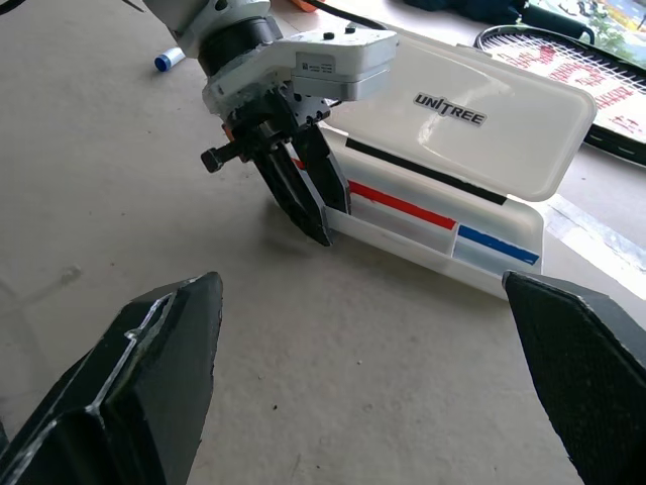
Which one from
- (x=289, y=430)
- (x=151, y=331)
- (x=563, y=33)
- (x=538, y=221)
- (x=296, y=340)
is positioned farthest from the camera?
(x=563, y=33)

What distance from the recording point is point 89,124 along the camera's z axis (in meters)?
0.308

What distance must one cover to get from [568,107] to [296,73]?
18.9 cm

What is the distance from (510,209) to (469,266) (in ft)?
0.261

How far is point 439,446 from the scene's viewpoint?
0.187 m

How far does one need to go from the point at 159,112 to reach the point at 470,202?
0.263 m

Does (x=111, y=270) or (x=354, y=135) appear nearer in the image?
(x=111, y=270)

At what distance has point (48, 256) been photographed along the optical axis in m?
0.225

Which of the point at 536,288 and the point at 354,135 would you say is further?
the point at 354,135

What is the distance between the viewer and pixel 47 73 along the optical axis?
0.345 meters

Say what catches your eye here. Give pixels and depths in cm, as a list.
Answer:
- pencil case [486,130]: 28.2 cm
- red marker [399,204]: 29.9 cm
- blue-tipped marker [170,60]: 37.7 cm

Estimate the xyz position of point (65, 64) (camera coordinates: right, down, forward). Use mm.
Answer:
(-231, -164, 359)

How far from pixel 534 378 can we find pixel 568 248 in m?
0.269

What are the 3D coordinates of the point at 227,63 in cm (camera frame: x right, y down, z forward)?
(-5.1, -10.3, 22.5)

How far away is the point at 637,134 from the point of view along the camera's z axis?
445mm

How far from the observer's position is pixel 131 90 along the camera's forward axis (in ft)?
1.144

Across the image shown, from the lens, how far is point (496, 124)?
0.279 m

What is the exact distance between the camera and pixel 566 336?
7.5cm
